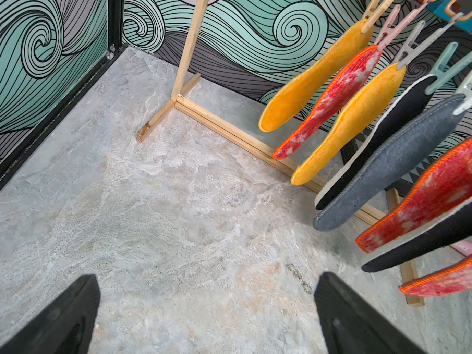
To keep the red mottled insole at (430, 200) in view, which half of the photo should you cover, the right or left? left
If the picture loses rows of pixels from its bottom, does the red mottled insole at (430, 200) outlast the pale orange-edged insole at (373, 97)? no
